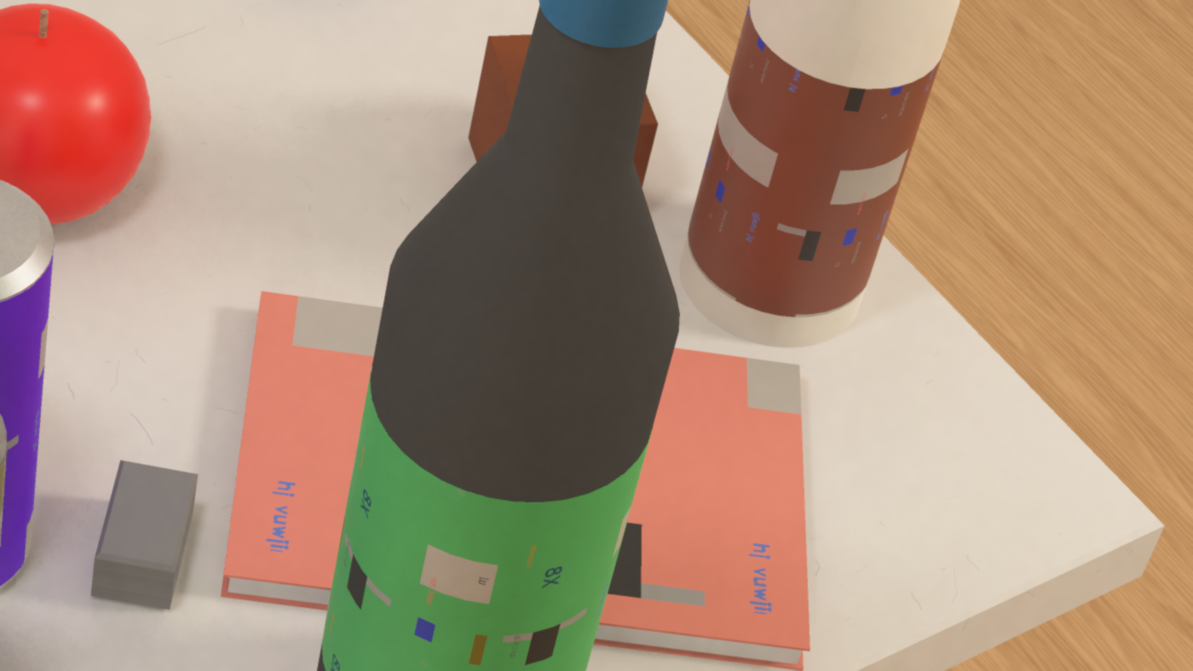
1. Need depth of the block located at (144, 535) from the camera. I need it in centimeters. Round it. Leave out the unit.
96
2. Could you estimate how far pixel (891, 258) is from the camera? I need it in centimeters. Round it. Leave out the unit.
114
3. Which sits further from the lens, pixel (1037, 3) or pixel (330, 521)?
pixel (1037, 3)
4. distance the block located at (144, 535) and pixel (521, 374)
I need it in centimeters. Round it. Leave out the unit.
21
